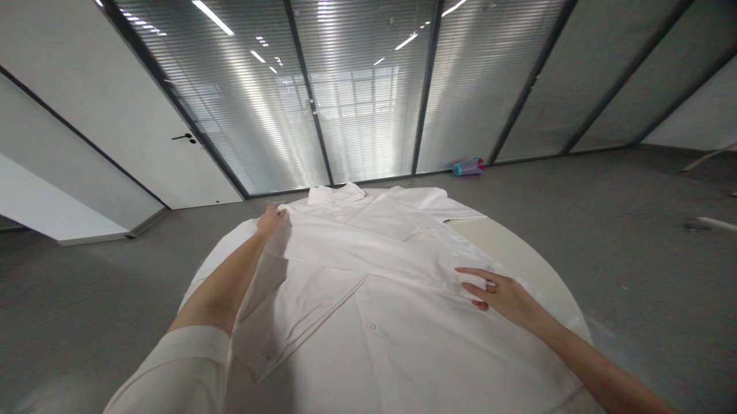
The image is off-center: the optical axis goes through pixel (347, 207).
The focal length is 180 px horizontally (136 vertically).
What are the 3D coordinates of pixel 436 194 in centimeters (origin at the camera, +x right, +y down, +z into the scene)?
(31.7, -6.1, 64.8)

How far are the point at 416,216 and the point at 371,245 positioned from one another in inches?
7.67

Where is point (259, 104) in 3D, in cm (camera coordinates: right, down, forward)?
(-141.1, -217.4, 292.4)

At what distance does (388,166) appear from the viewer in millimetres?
5882

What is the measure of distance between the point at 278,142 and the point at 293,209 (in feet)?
11.081

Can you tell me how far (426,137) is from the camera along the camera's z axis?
83.57 inches

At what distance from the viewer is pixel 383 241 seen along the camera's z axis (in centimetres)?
46.4

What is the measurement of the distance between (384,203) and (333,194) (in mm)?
190

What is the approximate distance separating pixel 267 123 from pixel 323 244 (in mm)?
3578

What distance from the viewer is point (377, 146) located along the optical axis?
252.67 inches

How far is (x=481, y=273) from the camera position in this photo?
32.3 centimetres

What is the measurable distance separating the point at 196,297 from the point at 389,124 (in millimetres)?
8154

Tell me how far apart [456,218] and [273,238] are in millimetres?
525

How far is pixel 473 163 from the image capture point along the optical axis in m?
2.179

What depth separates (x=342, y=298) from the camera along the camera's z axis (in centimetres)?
34.6

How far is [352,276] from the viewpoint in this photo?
385 mm

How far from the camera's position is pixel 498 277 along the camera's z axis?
0.301 metres

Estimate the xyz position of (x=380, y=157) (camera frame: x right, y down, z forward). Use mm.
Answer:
(1099, -2179, 5982)
